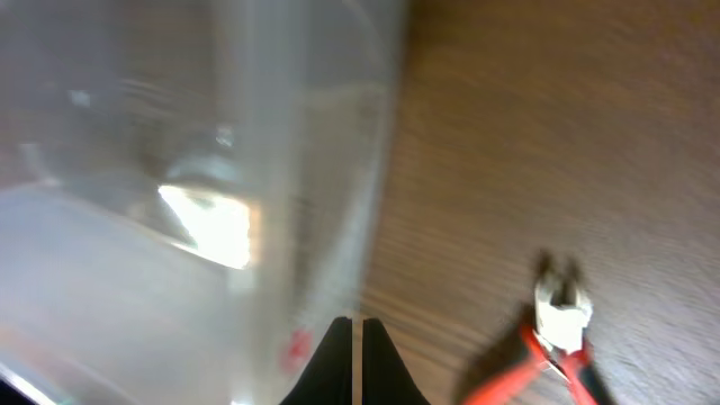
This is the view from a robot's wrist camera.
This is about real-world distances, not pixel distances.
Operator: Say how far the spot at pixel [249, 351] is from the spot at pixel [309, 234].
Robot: approx. 10.7 centimetres
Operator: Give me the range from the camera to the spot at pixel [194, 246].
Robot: approx. 22.9 centimetres
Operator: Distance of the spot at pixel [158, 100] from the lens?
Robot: approx. 20.4 centimetres
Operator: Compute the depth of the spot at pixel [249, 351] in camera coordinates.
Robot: approx. 23.9 centimetres
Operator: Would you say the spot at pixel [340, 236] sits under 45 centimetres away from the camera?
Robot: yep
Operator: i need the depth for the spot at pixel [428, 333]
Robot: approx. 17.8 centimetres
